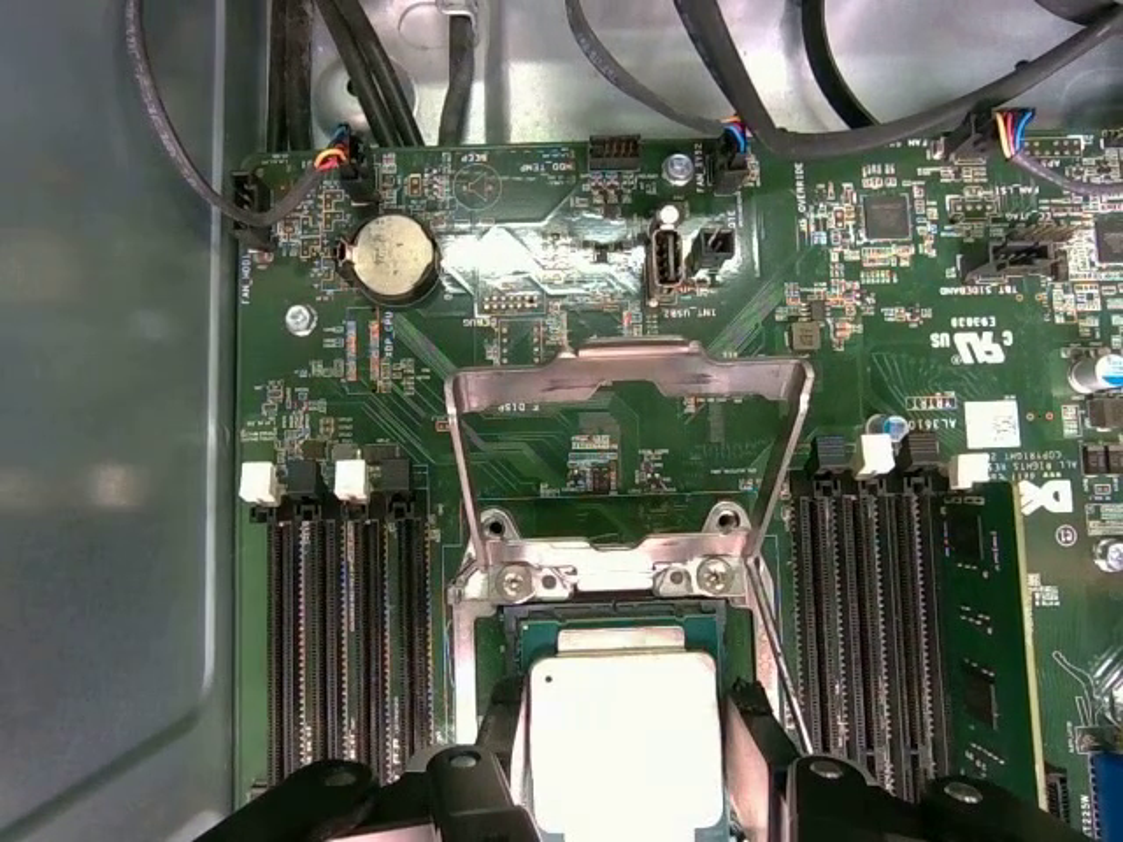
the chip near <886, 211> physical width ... 11mm
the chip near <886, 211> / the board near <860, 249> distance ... 12mm
